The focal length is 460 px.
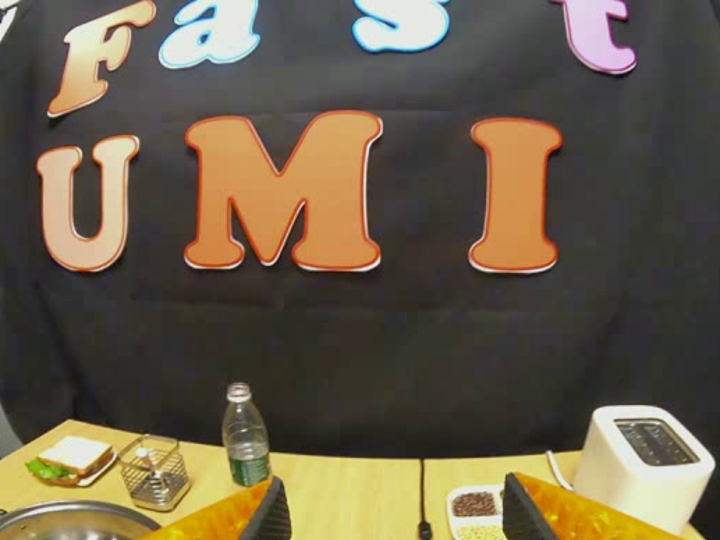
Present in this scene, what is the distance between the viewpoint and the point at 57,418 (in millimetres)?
907

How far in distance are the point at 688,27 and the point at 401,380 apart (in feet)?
3.728

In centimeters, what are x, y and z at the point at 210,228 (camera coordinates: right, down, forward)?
(-28.0, -8.9, 80.5)

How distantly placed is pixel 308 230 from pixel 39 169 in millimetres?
710

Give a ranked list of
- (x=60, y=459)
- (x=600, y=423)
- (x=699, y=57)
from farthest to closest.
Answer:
(x=699, y=57) → (x=60, y=459) → (x=600, y=423)

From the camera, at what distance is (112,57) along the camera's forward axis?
0.816m

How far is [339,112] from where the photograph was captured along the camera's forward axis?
2.529 feet

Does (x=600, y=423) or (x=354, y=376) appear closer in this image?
(x=600, y=423)

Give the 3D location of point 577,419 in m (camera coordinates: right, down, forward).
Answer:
(0.425, 0.332, 0.760)

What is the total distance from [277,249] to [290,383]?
284 mm

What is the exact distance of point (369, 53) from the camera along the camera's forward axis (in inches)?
30.04

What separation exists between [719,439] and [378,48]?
1.205m

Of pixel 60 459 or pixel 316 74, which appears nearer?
pixel 60 459

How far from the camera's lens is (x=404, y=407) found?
79.2 cm

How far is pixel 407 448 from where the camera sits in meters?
0.796

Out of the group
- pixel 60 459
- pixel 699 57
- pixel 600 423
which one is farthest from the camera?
pixel 699 57

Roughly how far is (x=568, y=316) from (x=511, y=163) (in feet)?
1.091

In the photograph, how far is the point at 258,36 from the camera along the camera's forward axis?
30.70 inches

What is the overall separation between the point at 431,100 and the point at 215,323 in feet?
2.033

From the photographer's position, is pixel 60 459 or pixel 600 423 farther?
pixel 60 459

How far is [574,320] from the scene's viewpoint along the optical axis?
75.0 centimetres

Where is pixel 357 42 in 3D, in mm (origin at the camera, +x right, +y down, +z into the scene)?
(-12, -501, 764)

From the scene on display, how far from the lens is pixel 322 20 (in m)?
0.768
